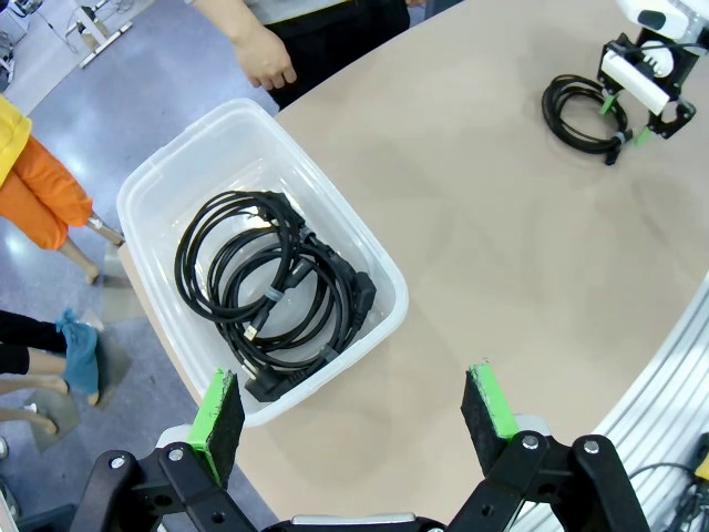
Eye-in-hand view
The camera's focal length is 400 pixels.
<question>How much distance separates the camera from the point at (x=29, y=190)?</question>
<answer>106 cm</answer>
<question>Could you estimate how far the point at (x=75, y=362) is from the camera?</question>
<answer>129 cm</answer>
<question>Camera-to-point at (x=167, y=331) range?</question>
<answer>35 cm</answer>
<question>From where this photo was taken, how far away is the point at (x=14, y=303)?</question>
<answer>166 cm</answer>
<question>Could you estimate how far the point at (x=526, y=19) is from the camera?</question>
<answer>57 cm</answer>
